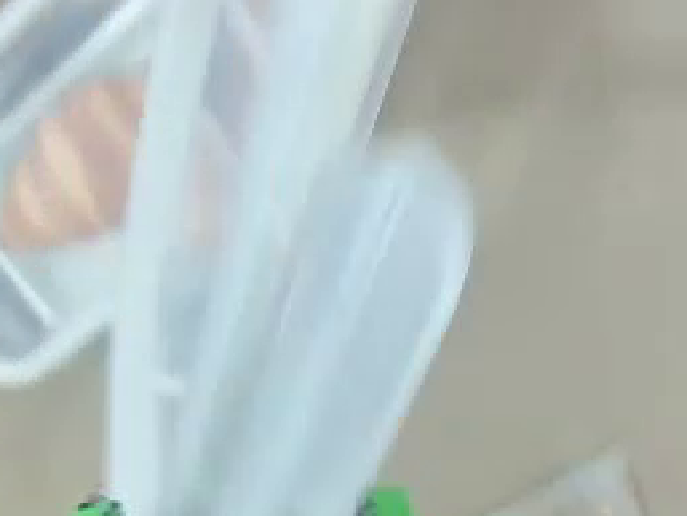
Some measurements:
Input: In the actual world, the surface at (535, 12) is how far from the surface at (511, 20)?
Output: 0.4 in
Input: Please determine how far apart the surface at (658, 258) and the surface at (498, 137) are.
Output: 3.5 in
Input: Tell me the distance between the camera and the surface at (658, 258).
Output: 16.3 in
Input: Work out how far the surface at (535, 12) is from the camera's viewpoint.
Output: 16.3 in
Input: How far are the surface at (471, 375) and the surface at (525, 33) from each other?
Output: 6.1 in
